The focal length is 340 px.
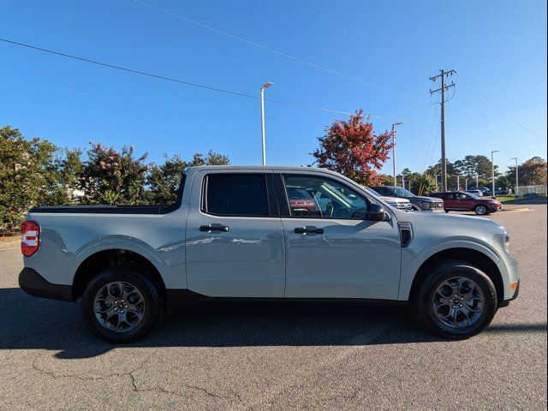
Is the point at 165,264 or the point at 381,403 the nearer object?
the point at 381,403

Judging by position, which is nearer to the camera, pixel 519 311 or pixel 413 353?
pixel 413 353

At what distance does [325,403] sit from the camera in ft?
8.11

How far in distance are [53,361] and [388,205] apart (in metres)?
3.65

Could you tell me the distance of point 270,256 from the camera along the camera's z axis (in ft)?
11.2

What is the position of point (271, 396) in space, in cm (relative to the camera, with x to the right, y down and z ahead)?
(-2, 146, 256)

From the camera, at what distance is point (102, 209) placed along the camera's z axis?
378 centimetres

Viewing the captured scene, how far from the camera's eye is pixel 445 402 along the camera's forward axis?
245cm

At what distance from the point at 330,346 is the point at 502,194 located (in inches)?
3022

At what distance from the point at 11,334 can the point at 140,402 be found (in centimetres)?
232

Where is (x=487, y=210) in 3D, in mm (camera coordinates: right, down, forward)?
(14738, 325, 23141)

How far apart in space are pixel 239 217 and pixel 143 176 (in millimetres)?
13344

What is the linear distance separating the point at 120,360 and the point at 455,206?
25.6 m

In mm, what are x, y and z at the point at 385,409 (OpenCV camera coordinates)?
(794, 1451, 2383)

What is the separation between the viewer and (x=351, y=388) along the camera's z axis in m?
2.65

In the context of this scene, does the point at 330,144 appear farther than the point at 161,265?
Yes

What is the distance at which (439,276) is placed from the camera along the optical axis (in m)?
3.42

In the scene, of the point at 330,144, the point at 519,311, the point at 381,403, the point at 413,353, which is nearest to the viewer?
the point at 381,403

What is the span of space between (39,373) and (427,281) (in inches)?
147

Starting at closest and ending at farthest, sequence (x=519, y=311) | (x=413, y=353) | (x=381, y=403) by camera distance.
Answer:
1. (x=381, y=403)
2. (x=413, y=353)
3. (x=519, y=311)

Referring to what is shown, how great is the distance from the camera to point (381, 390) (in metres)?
2.61

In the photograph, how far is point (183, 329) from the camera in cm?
382

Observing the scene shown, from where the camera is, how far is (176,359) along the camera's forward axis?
10.3ft
